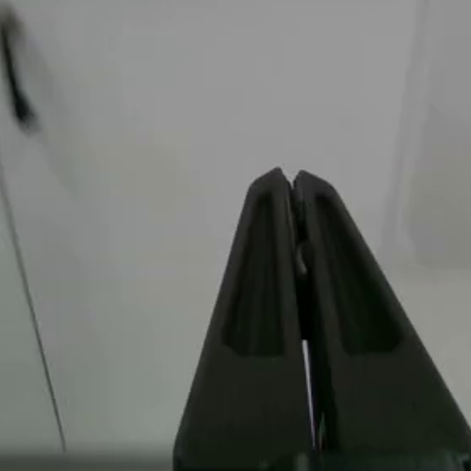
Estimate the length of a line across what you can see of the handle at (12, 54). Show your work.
True span ≈ 10.6 cm
Endpoints: (4, 5), (25, 129)
Span in pixels = √((25 − 4)² + (129 − 5)²) = 126 px
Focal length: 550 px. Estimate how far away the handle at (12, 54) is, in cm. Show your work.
Distance = focal length × true span / span in pixels = 550 × 10.6 / 126 = 46.3 cm
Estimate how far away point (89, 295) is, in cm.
58.9
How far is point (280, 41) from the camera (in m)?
0.464
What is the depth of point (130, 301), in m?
0.592
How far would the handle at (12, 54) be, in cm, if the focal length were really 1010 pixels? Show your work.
Distance = focal length × true span / span in pixels = 1010 × 10.6 / 126 = 85.0 cm
